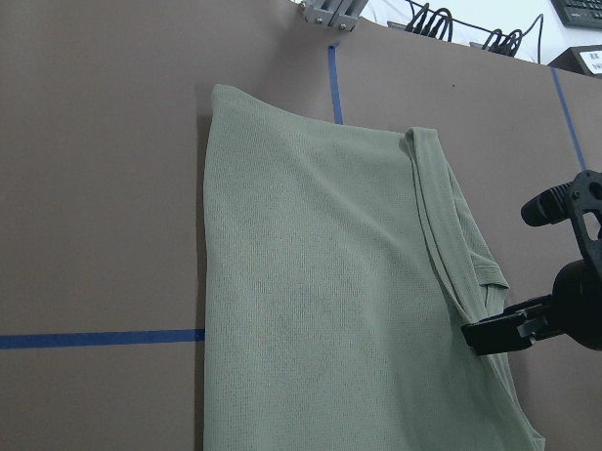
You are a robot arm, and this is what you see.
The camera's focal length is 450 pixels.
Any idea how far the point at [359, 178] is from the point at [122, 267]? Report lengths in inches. roughly 10 inches
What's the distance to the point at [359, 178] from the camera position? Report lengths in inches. roughly 20 inches
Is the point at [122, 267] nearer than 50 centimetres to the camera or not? yes
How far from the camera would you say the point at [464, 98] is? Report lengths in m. roughly 0.63 metres
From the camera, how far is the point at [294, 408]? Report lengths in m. roughly 0.39 metres
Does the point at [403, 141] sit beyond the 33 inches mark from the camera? no
